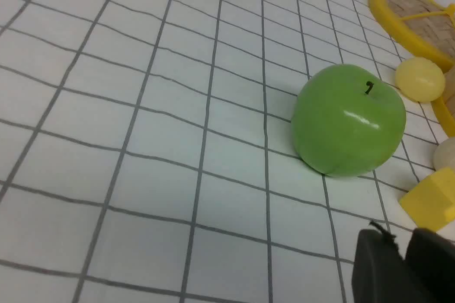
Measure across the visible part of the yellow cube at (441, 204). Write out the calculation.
True size ≈ 3.4 cm
Opposite edges: (424, 179), (452, 220)
Size in pixels = √((452 - 424)² + (220 - 179)²) = 50 px
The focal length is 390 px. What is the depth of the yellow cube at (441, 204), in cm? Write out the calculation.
Depth = focal length · true size / size in pixels = 390 · 3.4 / 50 = 26.5 cm
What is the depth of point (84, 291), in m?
0.174
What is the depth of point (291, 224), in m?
0.245
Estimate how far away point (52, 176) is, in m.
0.204
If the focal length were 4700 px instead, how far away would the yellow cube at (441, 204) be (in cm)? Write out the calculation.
Depth = focal length · true size / size in pixels = 4700 · 3.4 / 50 = 319.6 cm
